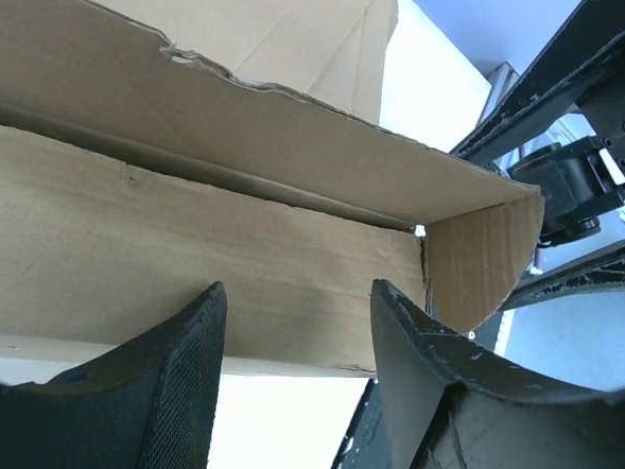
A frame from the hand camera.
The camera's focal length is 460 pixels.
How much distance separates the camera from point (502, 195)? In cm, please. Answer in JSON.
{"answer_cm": 16.5}
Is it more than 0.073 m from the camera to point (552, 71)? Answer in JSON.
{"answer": true}
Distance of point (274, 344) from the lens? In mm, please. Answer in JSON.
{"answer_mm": 155}
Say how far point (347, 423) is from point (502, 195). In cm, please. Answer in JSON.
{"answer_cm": 26.3}
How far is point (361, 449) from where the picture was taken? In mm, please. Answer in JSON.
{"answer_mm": 364}
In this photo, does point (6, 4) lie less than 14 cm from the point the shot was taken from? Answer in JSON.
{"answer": true}
